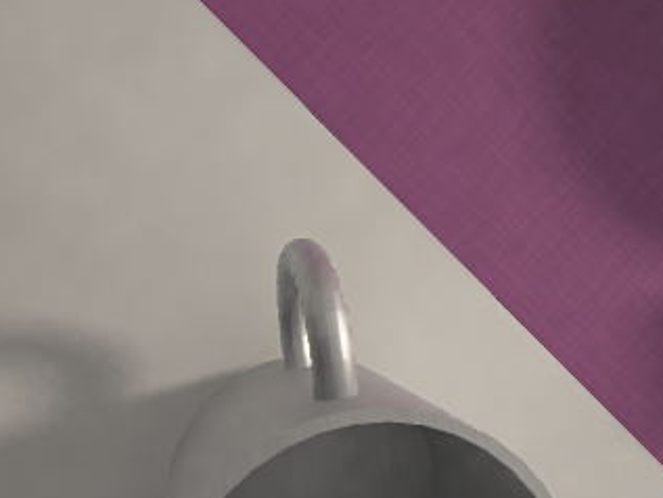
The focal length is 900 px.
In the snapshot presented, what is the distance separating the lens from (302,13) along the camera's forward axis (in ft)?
0.974

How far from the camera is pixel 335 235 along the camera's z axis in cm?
29.7

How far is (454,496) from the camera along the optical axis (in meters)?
0.273

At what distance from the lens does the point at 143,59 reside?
28.9 centimetres

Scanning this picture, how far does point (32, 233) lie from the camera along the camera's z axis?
28.3 centimetres

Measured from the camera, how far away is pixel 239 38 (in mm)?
294

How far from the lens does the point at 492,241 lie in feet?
1.001

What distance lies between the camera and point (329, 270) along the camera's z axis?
20.6 cm
